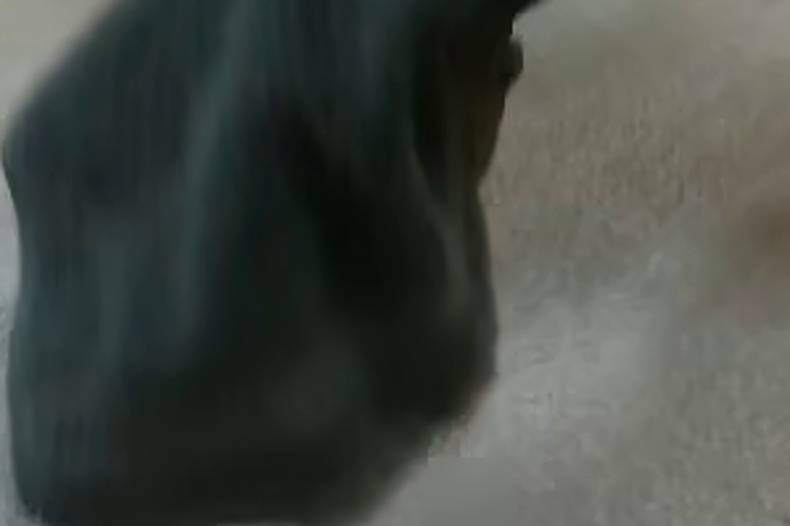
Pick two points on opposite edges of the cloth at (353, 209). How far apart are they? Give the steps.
Real size ≈ 13.1 cm
Edges: (109, 9), (492, 322)
Apparent size = sqrt((492 - 109)^2 + (322 - 9)^2) = 495 px
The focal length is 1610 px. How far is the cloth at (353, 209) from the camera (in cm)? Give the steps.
Depth = focal length * real size / apparent size = 1610 * 13.1 / 495 = 42.6 cm
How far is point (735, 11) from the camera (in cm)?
72.8
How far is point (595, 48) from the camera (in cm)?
69.8
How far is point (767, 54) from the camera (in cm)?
70.5
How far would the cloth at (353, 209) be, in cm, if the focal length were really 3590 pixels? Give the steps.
Depth = focal length * real size / apparent size = 3590 * 13.1 / 495 = 95.0 cm
